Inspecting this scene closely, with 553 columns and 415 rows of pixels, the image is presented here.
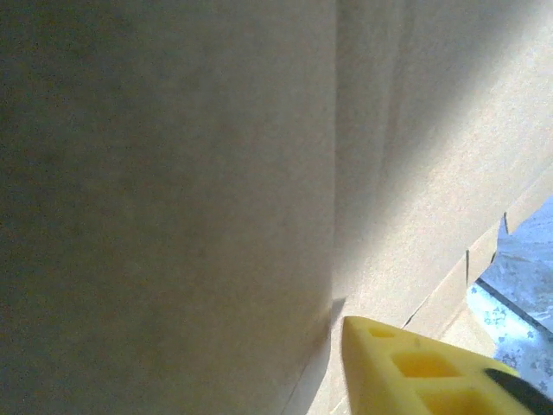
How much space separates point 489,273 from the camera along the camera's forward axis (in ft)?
2.095

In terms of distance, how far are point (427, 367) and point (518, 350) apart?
0.721m

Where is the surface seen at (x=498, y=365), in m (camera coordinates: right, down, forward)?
(0.043, 0.031, 0.065)

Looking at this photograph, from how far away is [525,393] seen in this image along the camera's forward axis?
5.6 centimetres

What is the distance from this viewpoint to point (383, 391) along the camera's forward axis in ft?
0.199

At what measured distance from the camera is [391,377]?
61 millimetres

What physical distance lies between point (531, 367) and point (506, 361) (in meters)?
0.040

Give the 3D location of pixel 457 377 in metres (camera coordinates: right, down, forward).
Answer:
(0.033, 0.031, 0.060)

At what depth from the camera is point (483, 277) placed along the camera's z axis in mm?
659

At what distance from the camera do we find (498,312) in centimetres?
66.1

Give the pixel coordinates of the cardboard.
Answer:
(174,191)

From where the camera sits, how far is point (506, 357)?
2.010 ft

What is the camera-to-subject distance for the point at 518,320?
648 millimetres
